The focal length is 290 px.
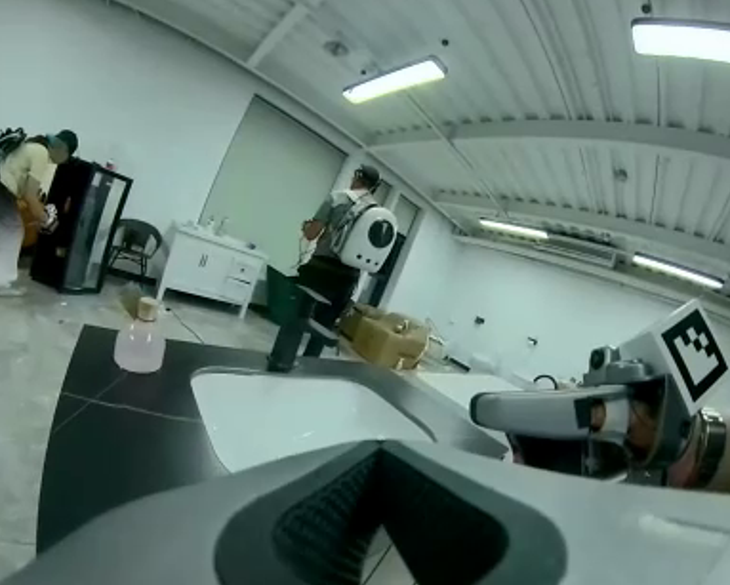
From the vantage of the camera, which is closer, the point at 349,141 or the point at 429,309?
the point at 349,141

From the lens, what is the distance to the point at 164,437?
26.5cm

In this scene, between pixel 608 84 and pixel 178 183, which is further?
pixel 178 183

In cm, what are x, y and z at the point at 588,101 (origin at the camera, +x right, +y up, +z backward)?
(165.5, 144.9, -159.0)

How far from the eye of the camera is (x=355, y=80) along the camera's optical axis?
262.1cm

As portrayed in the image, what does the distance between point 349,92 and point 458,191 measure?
264.7 cm

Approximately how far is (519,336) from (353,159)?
393.5 cm

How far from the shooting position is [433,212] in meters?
4.907

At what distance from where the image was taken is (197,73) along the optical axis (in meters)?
2.427

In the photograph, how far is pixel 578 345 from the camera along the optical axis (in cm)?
386.3

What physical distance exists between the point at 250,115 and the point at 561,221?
13.471ft

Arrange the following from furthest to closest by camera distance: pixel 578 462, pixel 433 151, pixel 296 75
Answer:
pixel 433 151
pixel 296 75
pixel 578 462

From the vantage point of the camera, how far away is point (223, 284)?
2.882 metres

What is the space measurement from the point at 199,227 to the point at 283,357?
9.542 feet

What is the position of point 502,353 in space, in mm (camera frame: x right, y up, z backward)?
(2409, -1072, -4684)

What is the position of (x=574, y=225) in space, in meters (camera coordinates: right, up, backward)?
(2.703, 0.881, -3.171)

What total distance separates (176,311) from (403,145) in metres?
3.109

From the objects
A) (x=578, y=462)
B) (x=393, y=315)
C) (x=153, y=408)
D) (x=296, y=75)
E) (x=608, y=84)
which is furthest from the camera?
(x=393, y=315)

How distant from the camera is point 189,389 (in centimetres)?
37.7

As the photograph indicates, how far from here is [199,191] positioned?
2884 mm

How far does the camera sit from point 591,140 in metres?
1.725

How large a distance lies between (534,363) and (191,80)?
611.0cm

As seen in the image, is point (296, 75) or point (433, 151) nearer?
point (296, 75)
